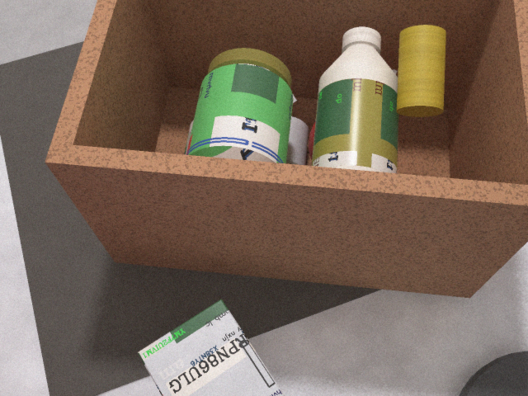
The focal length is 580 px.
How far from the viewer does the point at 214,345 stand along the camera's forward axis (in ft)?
1.198

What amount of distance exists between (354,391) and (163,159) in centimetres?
23.9

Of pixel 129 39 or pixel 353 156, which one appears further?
pixel 129 39

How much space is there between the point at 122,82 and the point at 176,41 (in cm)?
10.3

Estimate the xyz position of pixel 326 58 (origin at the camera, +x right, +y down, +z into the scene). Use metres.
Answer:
(0.055, -0.124, 0.513)

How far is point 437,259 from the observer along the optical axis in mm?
412

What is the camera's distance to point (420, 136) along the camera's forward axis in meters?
0.546

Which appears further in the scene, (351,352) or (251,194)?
(351,352)

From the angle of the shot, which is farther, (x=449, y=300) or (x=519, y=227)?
(x=449, y=300)

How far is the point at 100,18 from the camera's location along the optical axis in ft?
1.299

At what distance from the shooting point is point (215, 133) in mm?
386

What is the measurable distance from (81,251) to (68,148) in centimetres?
17.5

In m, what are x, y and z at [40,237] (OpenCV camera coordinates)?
(-0.197, 0.034, 0.509)

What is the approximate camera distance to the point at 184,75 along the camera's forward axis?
0.557 meters

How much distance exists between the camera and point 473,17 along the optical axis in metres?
0.452

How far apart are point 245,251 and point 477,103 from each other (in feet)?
0.717

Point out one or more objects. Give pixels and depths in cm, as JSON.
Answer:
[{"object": "cylinder", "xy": [421, 71], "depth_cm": 39.8}, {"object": "jar", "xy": [243, 108], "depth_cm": 39.3}]

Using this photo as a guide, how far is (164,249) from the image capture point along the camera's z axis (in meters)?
0.455
